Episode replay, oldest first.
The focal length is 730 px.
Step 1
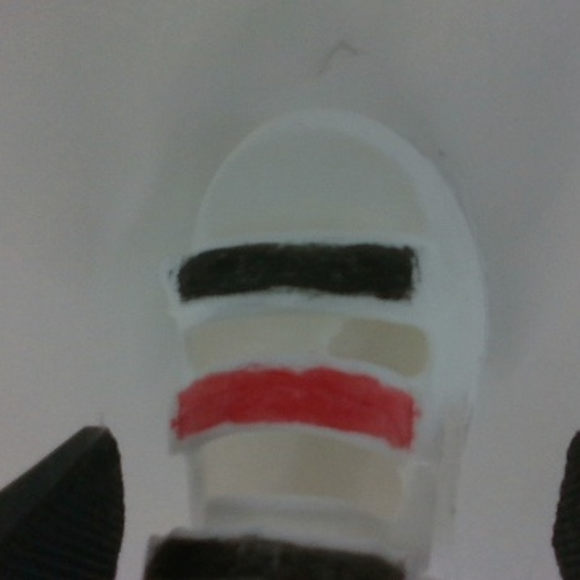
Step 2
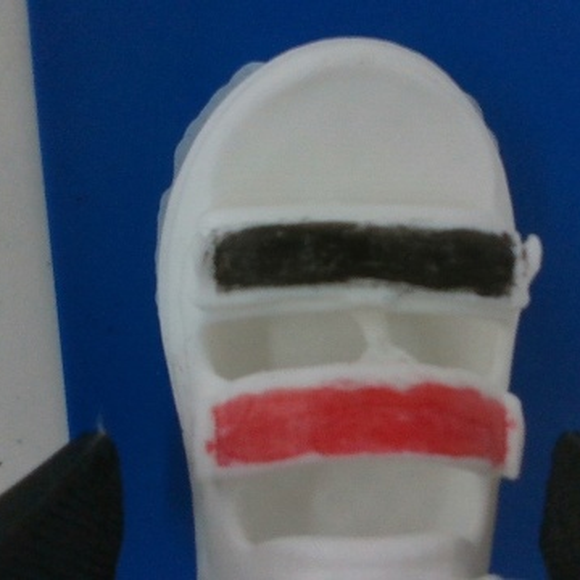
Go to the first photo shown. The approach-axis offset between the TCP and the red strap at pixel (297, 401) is one centimetre.
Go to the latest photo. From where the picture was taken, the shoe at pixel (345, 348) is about eleven centimetres away.
